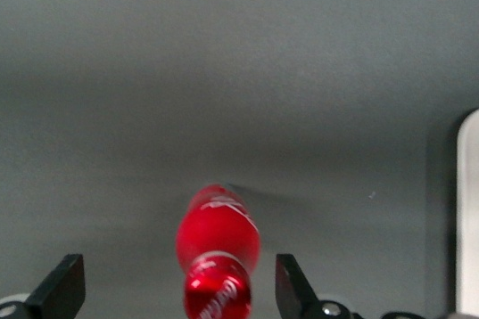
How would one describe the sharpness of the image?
The image is rather soft and slightly blurry, with little fine detail visible.

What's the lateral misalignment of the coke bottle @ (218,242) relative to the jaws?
right 0.8 inches

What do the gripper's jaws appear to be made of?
Apparently dark, rigid plastic.

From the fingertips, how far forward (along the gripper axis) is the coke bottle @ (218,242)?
0.2 inches

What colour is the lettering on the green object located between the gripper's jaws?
The object between the jaws is red rather than green, and its lettering is white.

